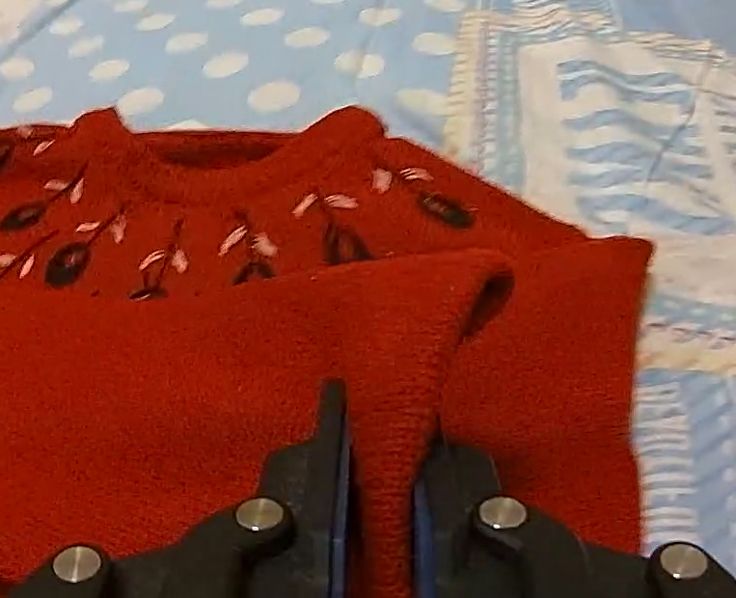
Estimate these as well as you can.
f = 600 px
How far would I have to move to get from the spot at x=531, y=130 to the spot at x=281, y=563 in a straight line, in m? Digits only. 0.295
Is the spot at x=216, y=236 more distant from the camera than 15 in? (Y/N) N
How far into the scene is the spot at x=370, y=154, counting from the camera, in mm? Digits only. 278
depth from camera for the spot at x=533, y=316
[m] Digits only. 0.207
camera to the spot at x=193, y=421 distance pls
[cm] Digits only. 15.5
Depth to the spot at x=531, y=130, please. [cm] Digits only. 31.6
